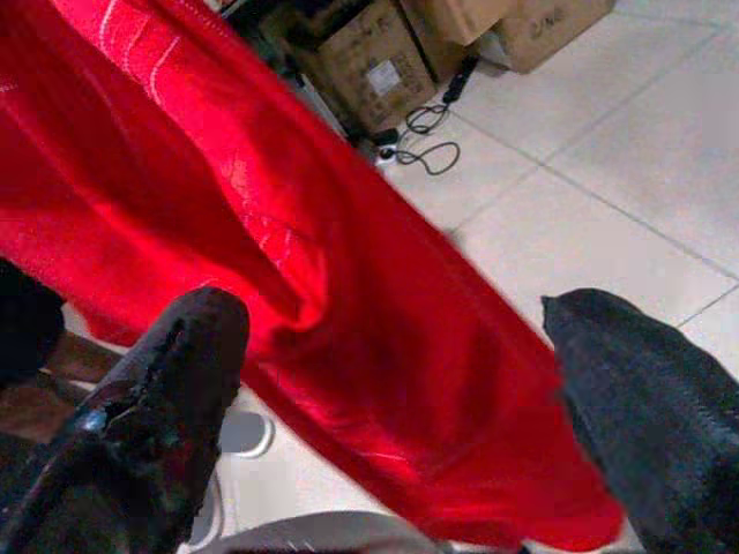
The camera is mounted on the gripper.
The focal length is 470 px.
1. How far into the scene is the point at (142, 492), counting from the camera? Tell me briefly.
From the viewpoint of this photo, the point at (142, 492) is 2.5 in away.
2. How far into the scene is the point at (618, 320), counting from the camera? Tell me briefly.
From the viewpoint of this photo, the point at (618, 320) is 3.2 in away.
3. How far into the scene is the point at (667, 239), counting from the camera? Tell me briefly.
From the viewpoint of this photo, the point at (667, 239) is 34.5 in away.
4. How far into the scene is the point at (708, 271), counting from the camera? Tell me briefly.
From the viewpoint of this photo, the point at (708, 271) is 32.3 in away.
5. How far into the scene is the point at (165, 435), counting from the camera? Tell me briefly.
From the viewpoint of this photo, the point at (165, 435) is 2.6 in away.
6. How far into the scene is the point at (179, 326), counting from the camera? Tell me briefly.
From the viewpoint of this photo, the point at (179, 326) is 3.1 in away.
